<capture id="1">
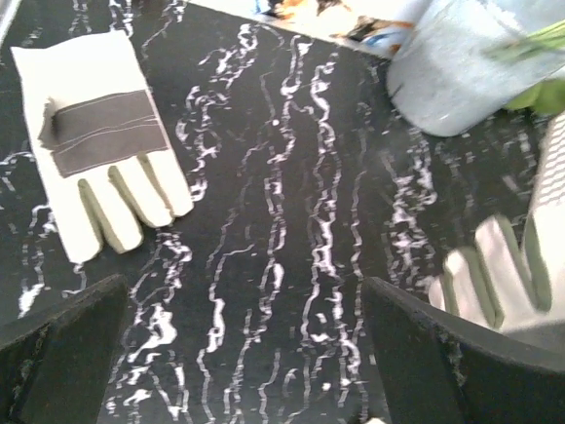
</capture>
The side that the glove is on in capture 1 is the left.
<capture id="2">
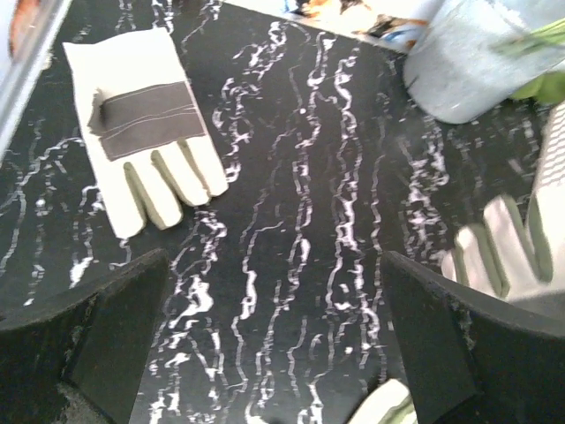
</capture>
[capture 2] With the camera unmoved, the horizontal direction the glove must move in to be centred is right.
